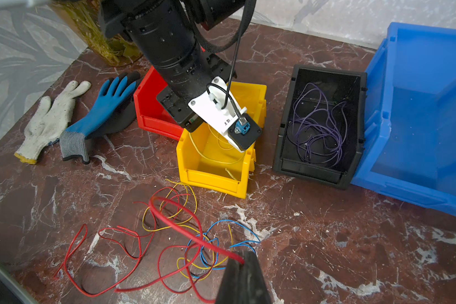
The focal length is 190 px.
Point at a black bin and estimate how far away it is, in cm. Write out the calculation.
Position in the image: (342, 85)
Opposite edges: (313, 180), (334, 69)
Span in pixels = √((334 - 313)² + (180 - 69)²) = 113 px
Actual span ≈ 18.1 cm
Distance from the camera = focal length · actual span / span in pixels = 190 · 18.1 / 113 = 30.4 cm
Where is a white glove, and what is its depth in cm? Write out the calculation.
Position in the image: (48, 123)
Opposite edges: (25, 162), (72, 80)
Span in pixels = √((72 - 25)² + (162 - 80)²) = 95 px
Actual span ≈ 21.7 cm
Distance from the camera = focal length · actual span / span in pixels = 190 · 21.7 / 95 = 43.4 cm
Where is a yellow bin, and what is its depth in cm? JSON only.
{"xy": [215, 167], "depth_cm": 36.5}
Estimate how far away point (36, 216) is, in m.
0.373
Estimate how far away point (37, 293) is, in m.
0.320
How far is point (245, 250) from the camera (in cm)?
30.8
